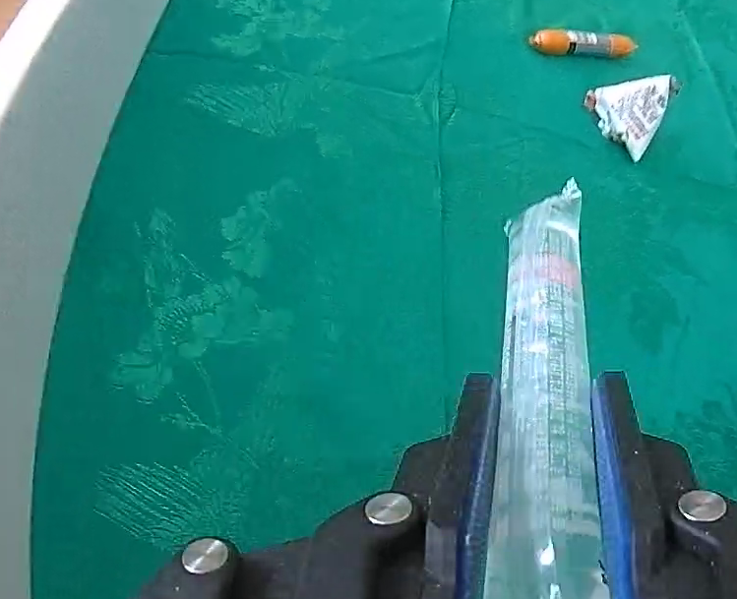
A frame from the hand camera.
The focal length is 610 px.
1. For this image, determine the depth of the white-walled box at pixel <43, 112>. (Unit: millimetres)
171 mm
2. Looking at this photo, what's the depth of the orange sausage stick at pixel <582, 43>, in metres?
0.378 m
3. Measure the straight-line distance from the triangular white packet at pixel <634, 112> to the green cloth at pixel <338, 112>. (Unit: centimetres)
18.1 cm
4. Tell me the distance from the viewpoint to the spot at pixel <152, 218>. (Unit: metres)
0.255 m
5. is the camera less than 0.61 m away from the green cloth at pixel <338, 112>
Yes
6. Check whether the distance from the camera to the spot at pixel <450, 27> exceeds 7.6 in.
Yes
